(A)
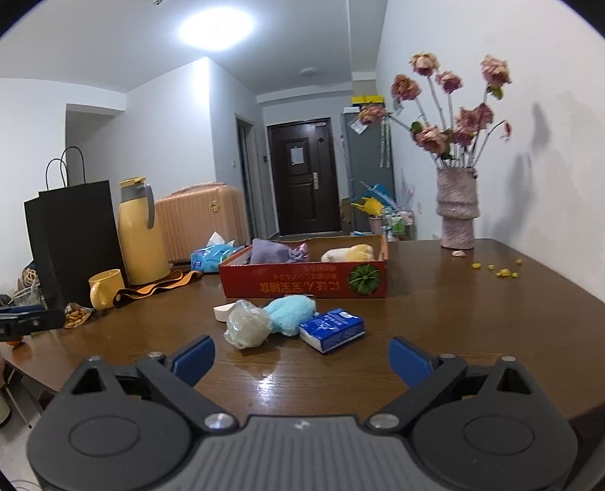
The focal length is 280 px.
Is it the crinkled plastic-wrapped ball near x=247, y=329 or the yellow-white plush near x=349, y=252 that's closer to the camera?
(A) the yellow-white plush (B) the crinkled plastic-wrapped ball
(B) the crinkled plastic-wrapped ball
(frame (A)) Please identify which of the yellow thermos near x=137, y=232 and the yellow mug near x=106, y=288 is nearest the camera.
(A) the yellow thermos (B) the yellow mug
(B) the yellow mug
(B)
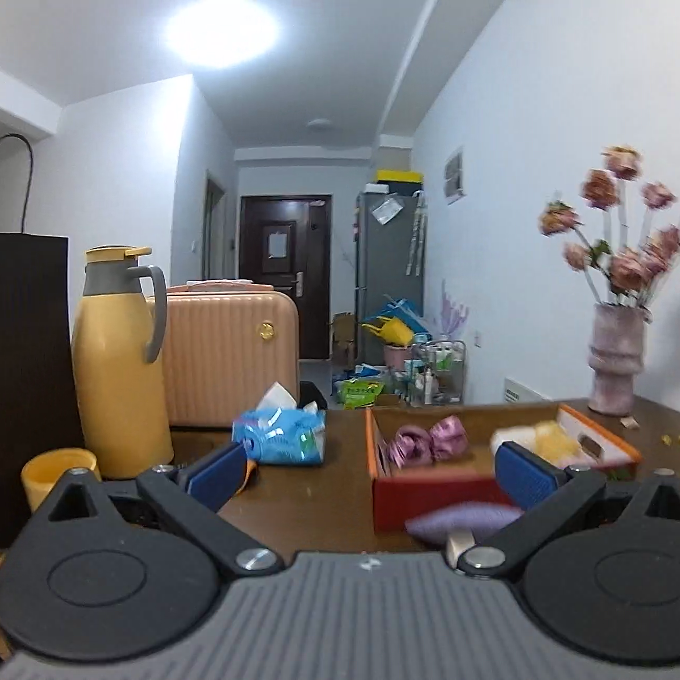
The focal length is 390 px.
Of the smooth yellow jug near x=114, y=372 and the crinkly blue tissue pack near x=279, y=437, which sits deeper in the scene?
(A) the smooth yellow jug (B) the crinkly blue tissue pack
(B) the crinkly blue tissue pack
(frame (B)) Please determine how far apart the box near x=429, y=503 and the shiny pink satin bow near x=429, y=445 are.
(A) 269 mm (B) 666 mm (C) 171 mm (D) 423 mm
(C) 171 mm
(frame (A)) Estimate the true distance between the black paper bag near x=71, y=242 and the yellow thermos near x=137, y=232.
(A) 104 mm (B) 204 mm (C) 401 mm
(B) 204 mm
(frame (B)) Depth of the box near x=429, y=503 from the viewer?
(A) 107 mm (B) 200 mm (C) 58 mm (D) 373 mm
(D) 373 mm
